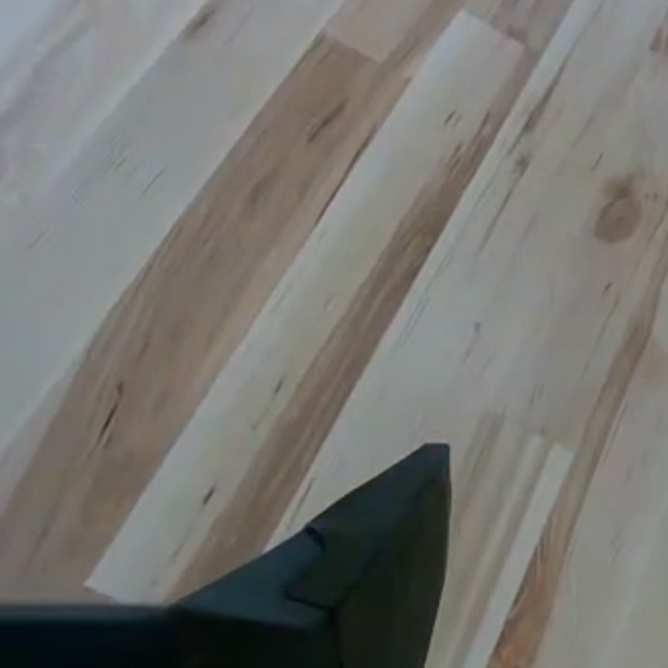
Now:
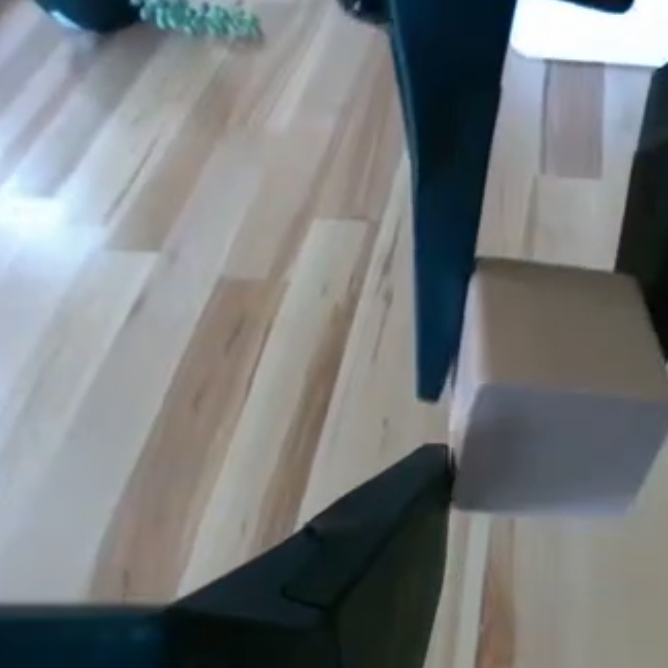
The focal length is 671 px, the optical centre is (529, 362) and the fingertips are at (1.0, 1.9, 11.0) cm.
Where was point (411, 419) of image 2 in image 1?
[509, 331]
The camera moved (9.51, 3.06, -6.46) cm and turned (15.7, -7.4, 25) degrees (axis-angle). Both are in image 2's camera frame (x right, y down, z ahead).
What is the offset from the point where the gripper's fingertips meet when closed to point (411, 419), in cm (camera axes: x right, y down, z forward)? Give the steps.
In image 1: (509, 331)
Lens distortion: small
Corrected for the turn = (509, 331) rotated by (-15.7, 7.4, -25) degrees = (623, 505)
Parallax in x = 623 - 411 = 212 px
Pixels from centre = 623 - 529 = 94 px
Depth = (focal length · move right - pixels from centre · move ahead) / parallax = (671 · 9.51 - 94 · (-6.46)) / 212 = (6381.21 - (-607.24)) / 212 = 6988.45 / 212 = 33.0 cm
Right of the camera = (x - centre x) · depth / focal length = (411 - 529) · 33.0 / 671 = -5.8 cm
Down from the camera = (y - centre y) · depth / focal length = (419 - 362) · 33.0 / 671 = 2.8 cm
Offset = (right, down, depth) - fingertips = (-5.8, 2.8, 33.0) - (1.0, 1.9, 11.0) = (-6.8, 0.9, 22.0) cm
Between the fingers? no
